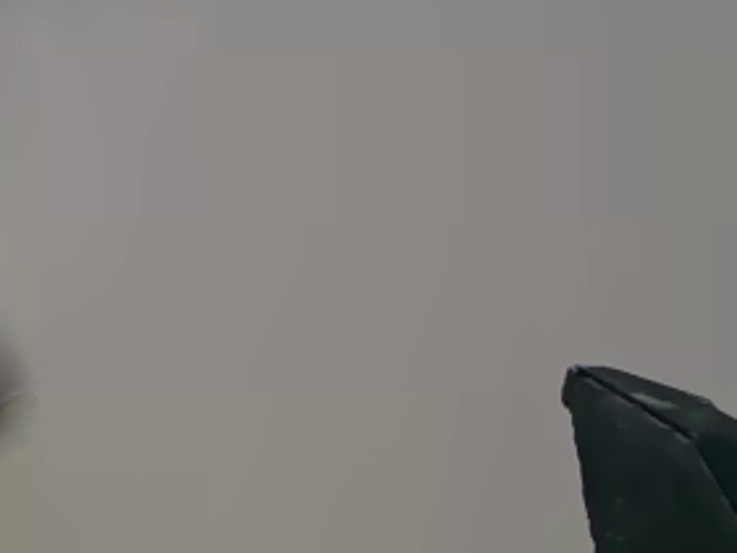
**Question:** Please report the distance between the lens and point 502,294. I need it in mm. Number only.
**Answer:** 283

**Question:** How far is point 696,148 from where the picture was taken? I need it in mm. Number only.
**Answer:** 338

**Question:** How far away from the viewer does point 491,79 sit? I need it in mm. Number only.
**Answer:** 338

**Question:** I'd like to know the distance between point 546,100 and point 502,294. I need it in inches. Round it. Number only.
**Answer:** 3

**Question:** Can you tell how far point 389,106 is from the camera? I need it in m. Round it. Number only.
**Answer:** 0.32

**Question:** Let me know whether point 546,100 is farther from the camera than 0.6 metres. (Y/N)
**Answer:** N

